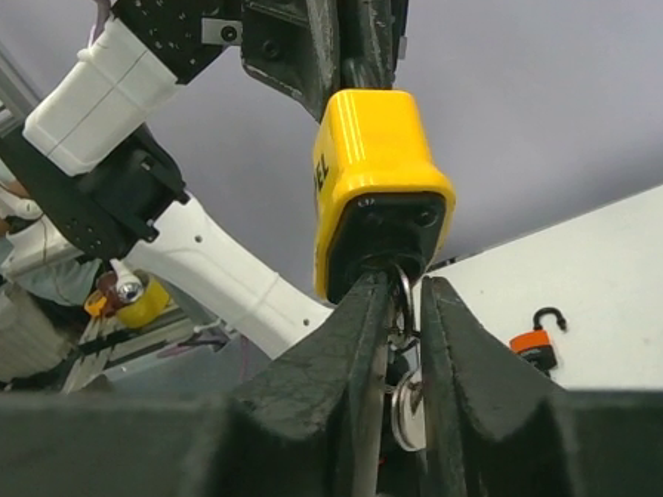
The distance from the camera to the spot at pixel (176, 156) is 82.5 cm.
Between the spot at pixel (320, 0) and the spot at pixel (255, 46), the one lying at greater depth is the spot at pixel (255, 46).
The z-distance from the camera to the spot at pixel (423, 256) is 15.3 cm.
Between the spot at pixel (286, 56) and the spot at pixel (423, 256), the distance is 10.9 cm.
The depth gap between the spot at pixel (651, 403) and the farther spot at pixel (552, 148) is 76.2 cm.
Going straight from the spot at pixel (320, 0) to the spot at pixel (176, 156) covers 66.9 cm.
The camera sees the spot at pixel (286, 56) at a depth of 22.7 cm.
